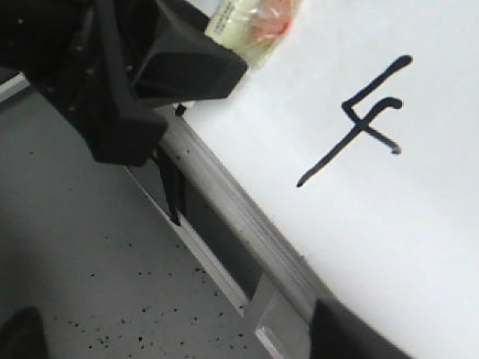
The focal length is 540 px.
The TCP must translate sideways to align with the whiteboard at x=413, y=236, by 102 millimeters to the right.
Judging by eye, the whiteboard at x=413, y=236 is 234 millimeters from the camera.
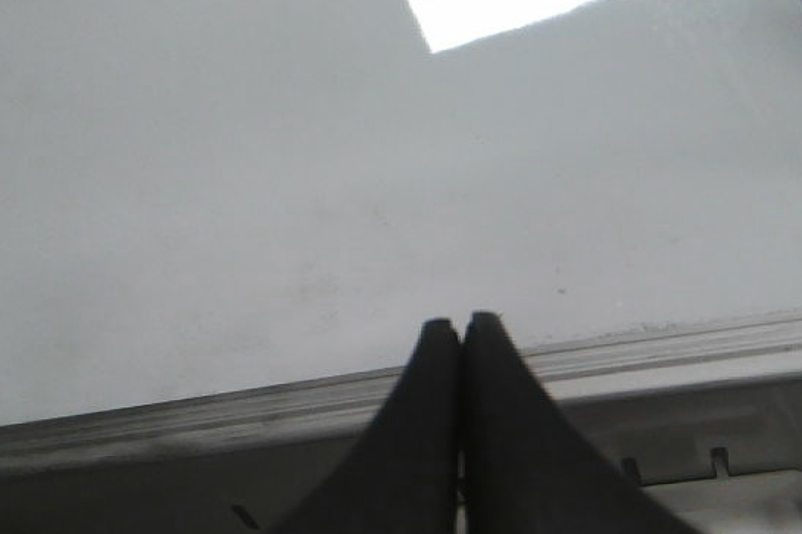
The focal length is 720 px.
The TCP must translate sideways to align with the whiteboard at x=331, y=94, by 48 millimeters to the left.
Judging by eye, the whiteboard at x=331, y=94 is 274 millimeters from the camera.
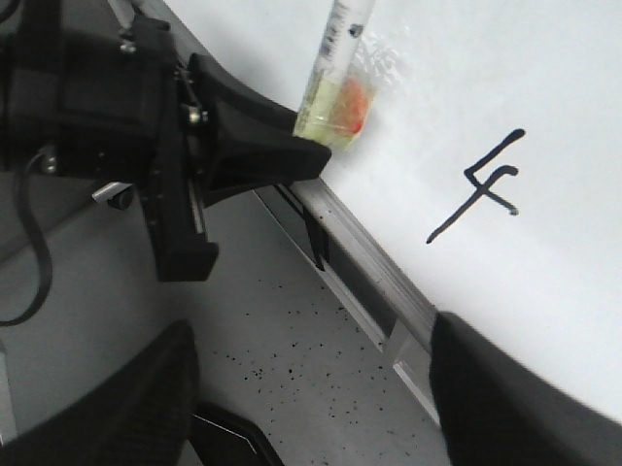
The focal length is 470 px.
The TCP must translate sideways to align with the whiteboard at x=476, y=72, by 80 millimeters to the right.
Judging by eye, the whiteboard at x=476, y=72 is 234 millimeters from the camera.
